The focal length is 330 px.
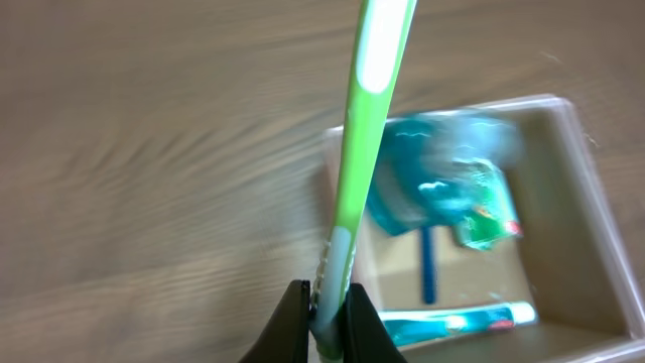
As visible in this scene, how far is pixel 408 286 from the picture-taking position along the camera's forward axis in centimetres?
30.7

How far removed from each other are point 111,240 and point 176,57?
190mm

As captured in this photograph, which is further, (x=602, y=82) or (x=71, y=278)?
(x=602, y=82)

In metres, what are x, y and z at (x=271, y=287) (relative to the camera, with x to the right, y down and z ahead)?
(-0.046, 0.095, 0.294)

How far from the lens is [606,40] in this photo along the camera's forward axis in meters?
0.40

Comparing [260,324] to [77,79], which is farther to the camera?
[77,79]

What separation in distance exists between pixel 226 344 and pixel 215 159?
0.545 ft

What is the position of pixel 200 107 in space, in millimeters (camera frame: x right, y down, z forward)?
(-123, -75, 326)

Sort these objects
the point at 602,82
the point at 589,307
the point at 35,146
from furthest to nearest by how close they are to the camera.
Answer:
1. the point at 602,82
2. the point at 35,146
3. the point at 589,307

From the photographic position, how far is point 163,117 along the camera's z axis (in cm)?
31.9

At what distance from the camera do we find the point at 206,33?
0.34 metres

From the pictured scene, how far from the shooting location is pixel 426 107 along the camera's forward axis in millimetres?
355

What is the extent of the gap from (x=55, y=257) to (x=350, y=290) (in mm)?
310

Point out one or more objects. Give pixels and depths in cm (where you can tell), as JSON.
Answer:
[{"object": "green toothbrush", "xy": [355, 160]}, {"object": "tabletop", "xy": [151, 151], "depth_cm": 31.0}]

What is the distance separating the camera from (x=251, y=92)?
1.102 ft

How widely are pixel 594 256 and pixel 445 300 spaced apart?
123mm

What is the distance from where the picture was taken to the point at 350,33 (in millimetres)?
365

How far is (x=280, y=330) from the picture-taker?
6.5cm
